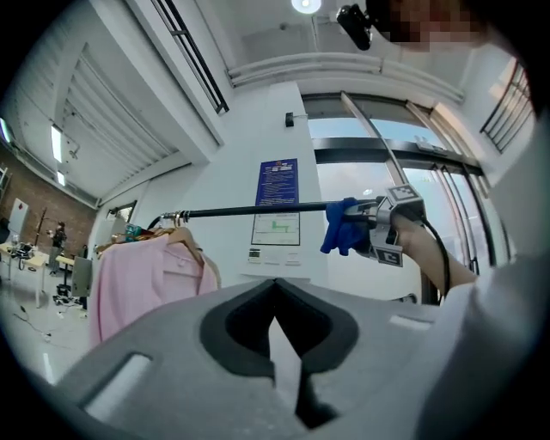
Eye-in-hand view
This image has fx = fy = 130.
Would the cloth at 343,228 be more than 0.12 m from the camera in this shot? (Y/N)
Y
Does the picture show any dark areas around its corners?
Yes, the corners are black.
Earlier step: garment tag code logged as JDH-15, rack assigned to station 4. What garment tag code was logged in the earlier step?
JDH-15
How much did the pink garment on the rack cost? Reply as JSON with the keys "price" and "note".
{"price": null, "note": "The price can't be told from the photo."}
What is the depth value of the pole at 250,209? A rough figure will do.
Looks like 0.39 m.
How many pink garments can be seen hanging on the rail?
One pink garment is visible on the rail.
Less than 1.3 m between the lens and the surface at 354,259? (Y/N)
Y
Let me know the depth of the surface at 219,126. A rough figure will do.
It's roughly 1.18 m from the lens.
